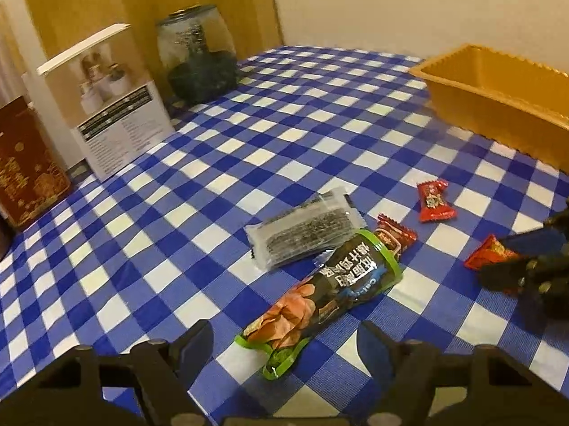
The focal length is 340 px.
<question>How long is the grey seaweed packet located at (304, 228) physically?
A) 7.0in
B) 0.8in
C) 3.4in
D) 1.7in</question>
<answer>C) 3.4in</answer>
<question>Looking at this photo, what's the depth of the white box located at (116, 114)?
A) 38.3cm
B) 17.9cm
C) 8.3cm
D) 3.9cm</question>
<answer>A) 38.3cm</answer>
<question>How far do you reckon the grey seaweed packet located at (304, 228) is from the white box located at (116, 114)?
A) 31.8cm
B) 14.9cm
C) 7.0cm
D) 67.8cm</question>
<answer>A) 31.8cm</answer>
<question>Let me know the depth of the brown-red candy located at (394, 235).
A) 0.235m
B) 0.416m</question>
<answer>A) 0.235m</answer>
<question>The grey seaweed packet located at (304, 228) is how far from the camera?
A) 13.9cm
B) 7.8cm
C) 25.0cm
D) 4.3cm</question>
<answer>C) 25.0cm</answer>
